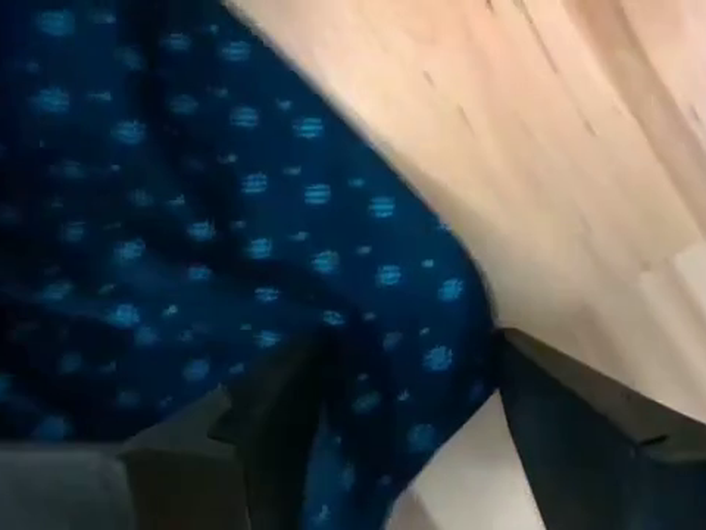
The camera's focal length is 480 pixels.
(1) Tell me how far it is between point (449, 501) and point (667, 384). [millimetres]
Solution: About 52 mm, straight-line.
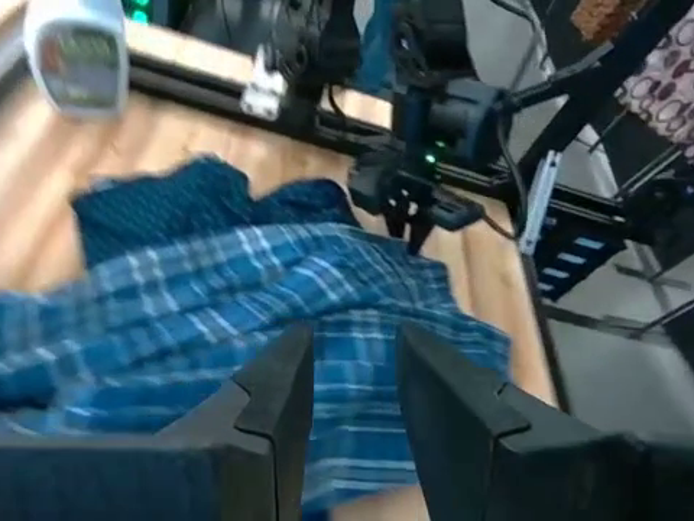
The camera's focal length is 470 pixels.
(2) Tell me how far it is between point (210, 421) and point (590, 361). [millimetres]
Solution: About 1890 mm, straight-line.
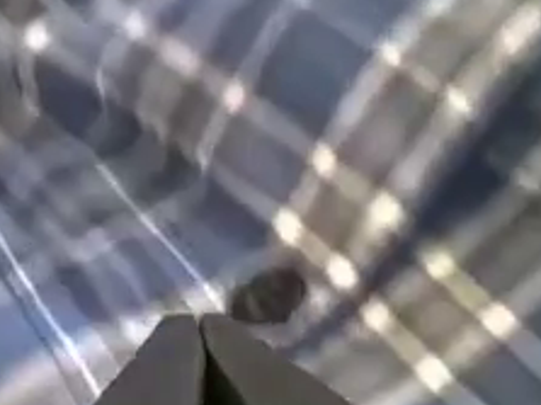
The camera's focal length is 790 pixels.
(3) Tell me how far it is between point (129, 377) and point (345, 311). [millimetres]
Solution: About 136 mm, straight-line.
